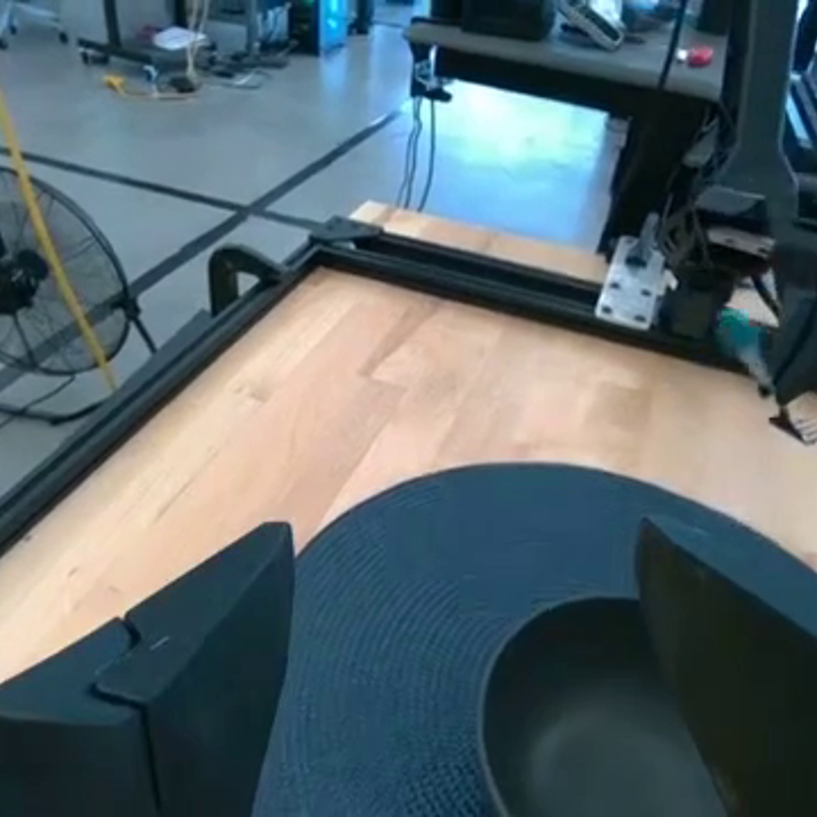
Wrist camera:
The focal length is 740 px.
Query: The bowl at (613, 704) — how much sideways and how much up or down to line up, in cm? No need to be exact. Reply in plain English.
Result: Approximately 10 cm to the right and 20 cm down.
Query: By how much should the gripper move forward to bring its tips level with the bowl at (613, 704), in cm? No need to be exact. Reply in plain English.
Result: Close to 19 cm.
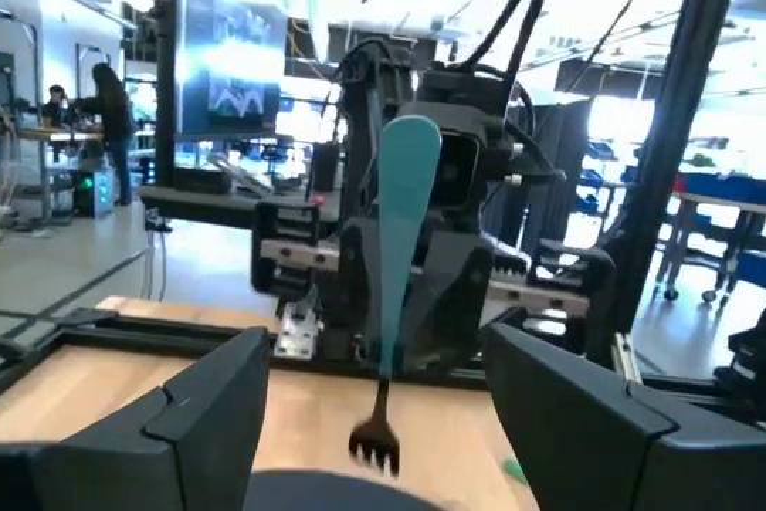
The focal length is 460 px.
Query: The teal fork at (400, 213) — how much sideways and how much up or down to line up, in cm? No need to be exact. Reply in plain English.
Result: Approximately 1 cm to the right and 2 cm up.
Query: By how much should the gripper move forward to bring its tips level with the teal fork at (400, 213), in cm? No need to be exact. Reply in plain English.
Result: Close to 5 cm.
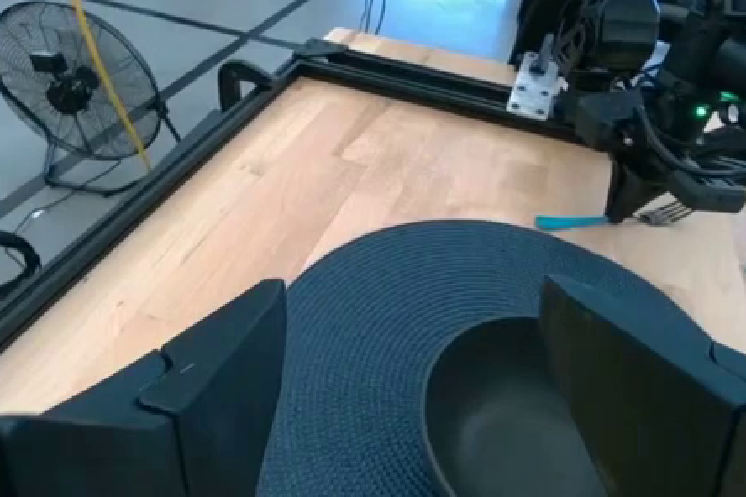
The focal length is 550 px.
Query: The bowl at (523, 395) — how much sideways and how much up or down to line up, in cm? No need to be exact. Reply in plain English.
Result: Approximately 10 cm to the right and 19 cm down.
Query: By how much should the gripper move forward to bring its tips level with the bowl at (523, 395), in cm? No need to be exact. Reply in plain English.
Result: Close to 19 cm.
